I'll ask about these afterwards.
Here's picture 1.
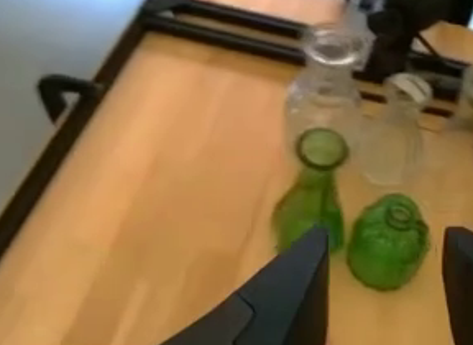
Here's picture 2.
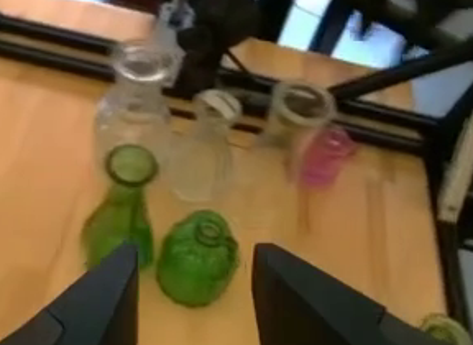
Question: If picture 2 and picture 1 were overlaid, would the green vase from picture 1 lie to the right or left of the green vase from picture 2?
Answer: Right

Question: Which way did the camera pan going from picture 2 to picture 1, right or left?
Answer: Left

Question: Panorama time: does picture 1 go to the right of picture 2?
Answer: No

